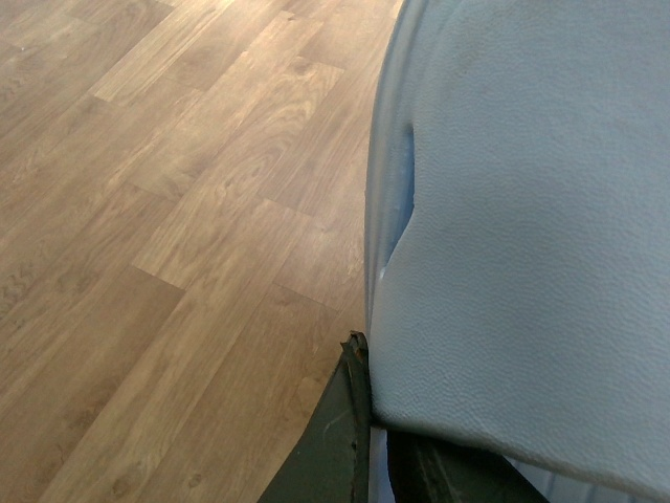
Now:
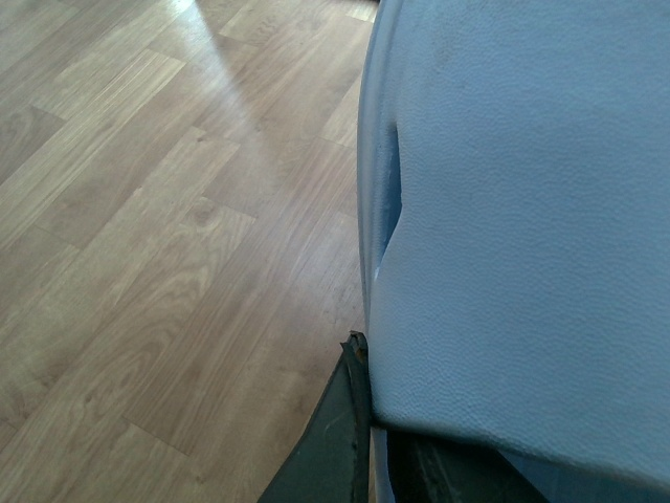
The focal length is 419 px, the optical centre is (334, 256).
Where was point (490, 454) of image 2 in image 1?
on the gripper
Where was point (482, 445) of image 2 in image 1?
on the gripper
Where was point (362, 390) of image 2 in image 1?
on the gripper
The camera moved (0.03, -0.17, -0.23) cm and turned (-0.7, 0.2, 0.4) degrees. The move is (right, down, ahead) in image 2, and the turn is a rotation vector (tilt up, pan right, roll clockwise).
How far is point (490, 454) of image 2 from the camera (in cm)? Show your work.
In image 1: it moves with the camera, so can't triangulate
Estimated depth ~ 6.1 cm
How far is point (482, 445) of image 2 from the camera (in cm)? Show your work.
In image 1: it moves with the camera, so can't triangulate
Estimated depth ~ 6.2 cm
